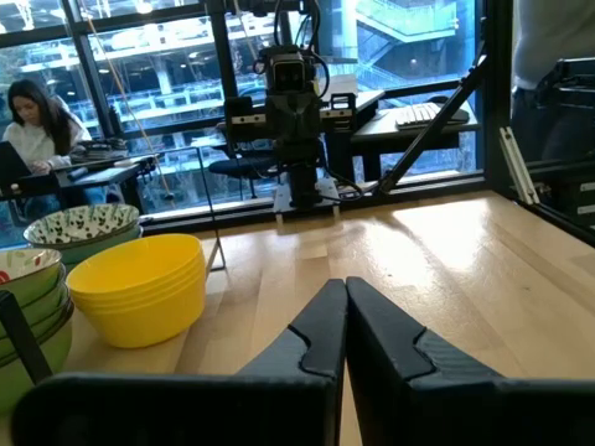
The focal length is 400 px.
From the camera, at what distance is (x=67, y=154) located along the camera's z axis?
232.6 centimetres

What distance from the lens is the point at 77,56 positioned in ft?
9.593

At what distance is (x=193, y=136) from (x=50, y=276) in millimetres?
3025

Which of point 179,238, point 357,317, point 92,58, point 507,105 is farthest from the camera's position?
point 92,58

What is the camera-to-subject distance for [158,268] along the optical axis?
417 millimetres

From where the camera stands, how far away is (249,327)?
457 mm

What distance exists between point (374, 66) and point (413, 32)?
1.240 ft

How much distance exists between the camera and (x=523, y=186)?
0.676 meters

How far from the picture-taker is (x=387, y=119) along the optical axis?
1.287 metres

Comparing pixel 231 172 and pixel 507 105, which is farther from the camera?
pixel 231 172

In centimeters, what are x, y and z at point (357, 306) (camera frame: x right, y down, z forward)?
(1.3, 1.8, 8.6)

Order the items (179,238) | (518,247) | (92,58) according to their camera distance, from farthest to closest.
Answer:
(92,58)
(518,247)
(179,238)

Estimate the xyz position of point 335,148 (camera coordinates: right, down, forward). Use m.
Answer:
(0.111, -0.218, 1.169)

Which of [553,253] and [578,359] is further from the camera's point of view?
[553,253]

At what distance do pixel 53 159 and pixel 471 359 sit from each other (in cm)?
249.8

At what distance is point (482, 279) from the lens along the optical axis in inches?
18.98

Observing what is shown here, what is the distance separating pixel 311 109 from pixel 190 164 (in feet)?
9.038

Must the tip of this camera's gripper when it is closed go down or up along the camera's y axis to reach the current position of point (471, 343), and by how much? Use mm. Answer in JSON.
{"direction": "down", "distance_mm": 95}

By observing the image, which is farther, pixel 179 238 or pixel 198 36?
pixel 198 36

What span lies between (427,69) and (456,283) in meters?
3.056

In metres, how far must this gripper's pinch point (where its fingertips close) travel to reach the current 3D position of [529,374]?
0.304

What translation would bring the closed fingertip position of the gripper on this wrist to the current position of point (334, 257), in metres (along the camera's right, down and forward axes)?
(0.042, 0.031, 0.494)

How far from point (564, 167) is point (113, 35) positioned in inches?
121.89

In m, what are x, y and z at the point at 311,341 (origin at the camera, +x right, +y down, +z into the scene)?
(0.002, 0.020, 0.068)

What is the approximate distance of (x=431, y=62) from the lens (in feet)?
10.216

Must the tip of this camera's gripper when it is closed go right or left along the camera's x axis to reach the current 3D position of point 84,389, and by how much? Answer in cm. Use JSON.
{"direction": "left", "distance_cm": 3.2}

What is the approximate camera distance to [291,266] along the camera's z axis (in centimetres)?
59.1
